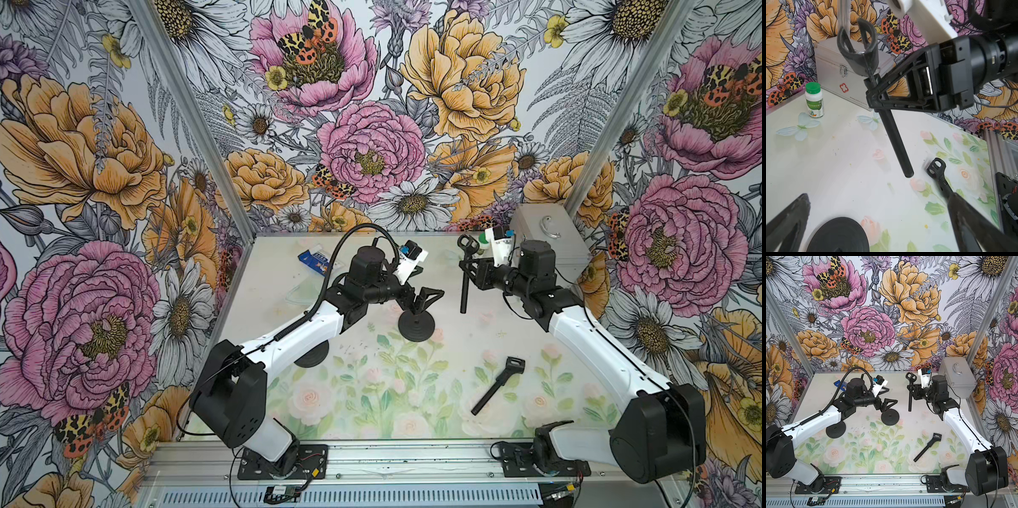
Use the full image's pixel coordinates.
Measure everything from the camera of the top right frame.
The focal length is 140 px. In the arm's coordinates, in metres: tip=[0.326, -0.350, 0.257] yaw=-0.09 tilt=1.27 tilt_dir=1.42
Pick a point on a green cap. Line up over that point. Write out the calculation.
Green cap: pixel (813, 88)
Spot straight below the gripper: (855, 249)
Error right in the image ≈ -0.170 m
Error up in the image ≈ 0.325 m
Image right, in the arm's axes = (cos(yaw), sin(yaw)) = (cos(-0.09), sin(-0.09)) = (0.996, -0.090)
Image up, in the arm's axes = (-sin(yaw), cos(yaw)) = (0.090, 0.996)
Move = error right * image right + error up * image up = -0.170 * (0.996, -0.090) + 0.325 * (0.090, 0.996) = (-0.140, 0.339) m
New position = tip + move = (0.326, -0.350) + (-0.140, 0.339) = (0.186, -0.011) m
Distance to move = sqrt((-0.140)^2 + 0.339^2) = 0.367 m
Already lined up (within 0.02 m)? 0.367 >= 0.02, so no
